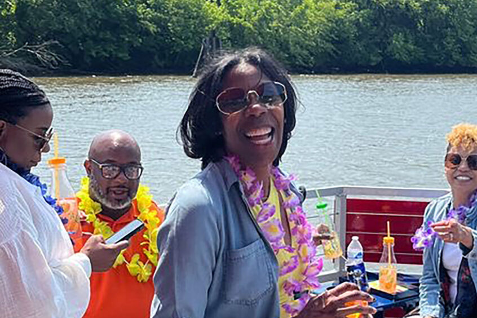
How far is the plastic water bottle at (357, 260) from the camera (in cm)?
341.0
